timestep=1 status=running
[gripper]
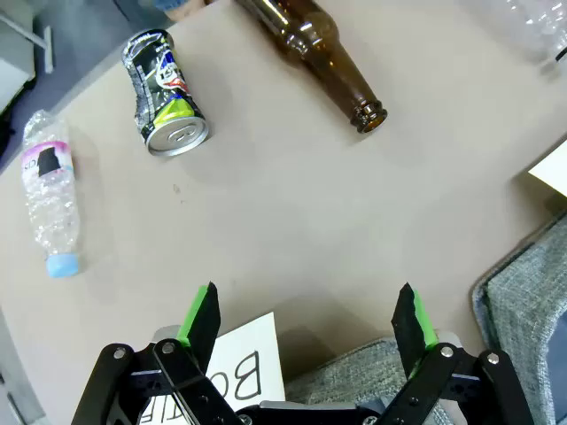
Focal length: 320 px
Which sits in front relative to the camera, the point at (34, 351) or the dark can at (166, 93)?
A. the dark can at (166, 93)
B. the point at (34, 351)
A

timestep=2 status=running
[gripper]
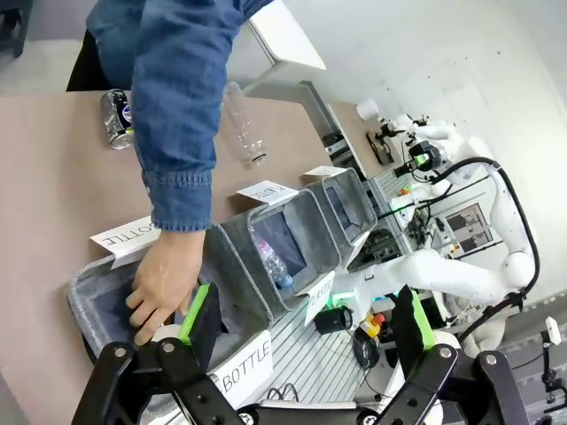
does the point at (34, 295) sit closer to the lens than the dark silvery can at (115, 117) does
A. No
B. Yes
B

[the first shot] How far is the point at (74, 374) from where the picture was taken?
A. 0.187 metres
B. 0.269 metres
B

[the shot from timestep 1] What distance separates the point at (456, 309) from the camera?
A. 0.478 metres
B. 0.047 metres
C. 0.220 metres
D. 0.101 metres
C

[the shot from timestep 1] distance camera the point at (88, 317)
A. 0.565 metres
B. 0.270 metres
B

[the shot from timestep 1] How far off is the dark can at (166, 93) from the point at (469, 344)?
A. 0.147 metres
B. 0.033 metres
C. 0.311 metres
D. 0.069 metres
C

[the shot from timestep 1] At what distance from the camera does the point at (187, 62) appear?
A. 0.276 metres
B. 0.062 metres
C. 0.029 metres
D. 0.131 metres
A

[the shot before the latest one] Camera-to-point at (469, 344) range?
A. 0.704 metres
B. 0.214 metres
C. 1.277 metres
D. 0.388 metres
B

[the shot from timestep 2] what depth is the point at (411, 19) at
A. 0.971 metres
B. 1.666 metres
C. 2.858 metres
C

